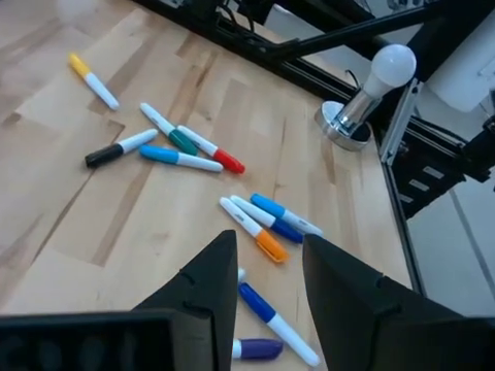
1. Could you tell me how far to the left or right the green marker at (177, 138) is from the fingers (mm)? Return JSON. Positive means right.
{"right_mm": -82}
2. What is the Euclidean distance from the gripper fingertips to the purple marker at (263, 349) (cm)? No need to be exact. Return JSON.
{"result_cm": 17}
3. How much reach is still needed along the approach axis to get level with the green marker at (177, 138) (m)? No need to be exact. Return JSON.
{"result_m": 0.26}
